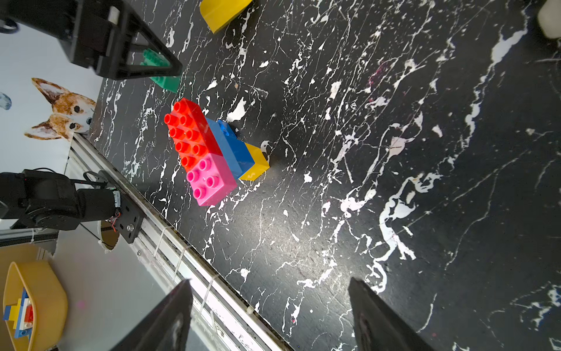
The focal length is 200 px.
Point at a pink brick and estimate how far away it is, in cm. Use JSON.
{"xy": [211, 179], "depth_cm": 16.7}
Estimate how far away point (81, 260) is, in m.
0.51
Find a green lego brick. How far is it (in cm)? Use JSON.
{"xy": [168, 83], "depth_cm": 24.4}
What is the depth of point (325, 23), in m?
0.25
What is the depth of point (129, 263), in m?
0.41
